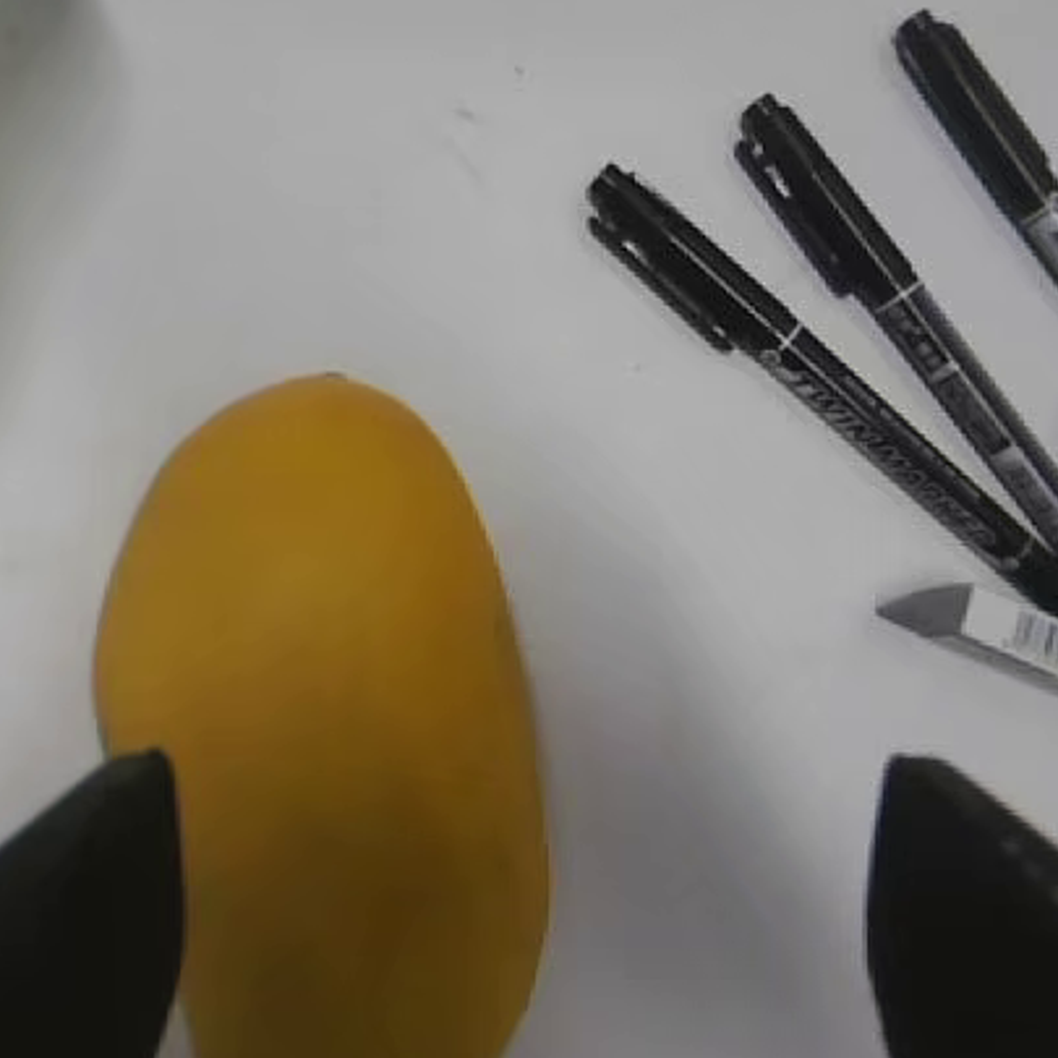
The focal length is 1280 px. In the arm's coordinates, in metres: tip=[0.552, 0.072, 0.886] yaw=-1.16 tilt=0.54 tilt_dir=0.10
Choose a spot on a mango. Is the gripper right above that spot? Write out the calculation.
Mango: pixel (325, 761)
Going straight down, the gripper lands at: (432, 814)
Error right in the picture ≈ -0.016 m
Error up in the picture ≈ 0.007 m
Picture right, in the arm's axes = (cos(yaw), sin(yaw)) = (cos(-1.16), sin(-1.16)) = (0.399, -0.917)
Picture up, in the arm's axes = (-sin(yaw), cos(yaw)) = (0.917, 0.399)
Move = error right · picture right + error up · picture up = -0.016 · (0.399, -0.917) + 0.007 · (0.917, 0.399) = (0.000, 0.017) m
Goal = tip + move = (0.552, 0.072) + (0.000, 0.017) = (0.552, 0.089) m
Length of the move = √(0.000² + 0.017²) = 0.017 m
Lined up (within 0.02 m)? 0.017 < 0.02, so yes
